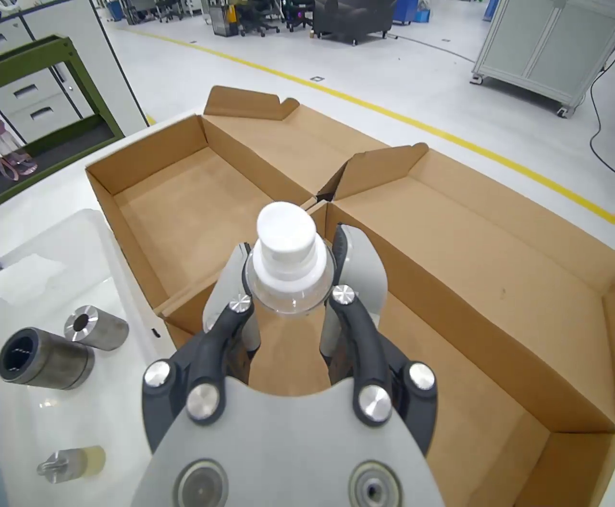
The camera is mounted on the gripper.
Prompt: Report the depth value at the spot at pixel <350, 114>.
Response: About 176.0 centimeters

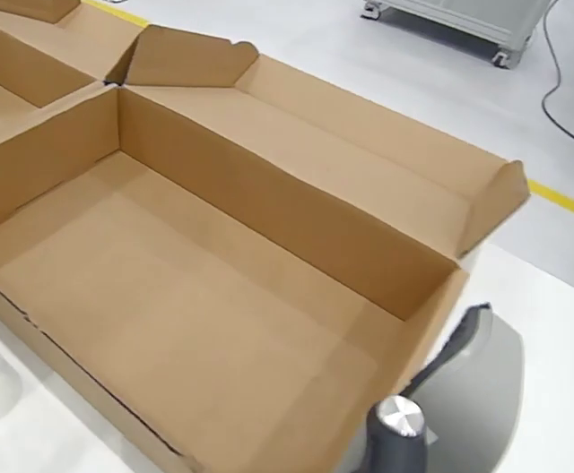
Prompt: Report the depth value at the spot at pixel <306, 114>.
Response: About 55.2 centimeters

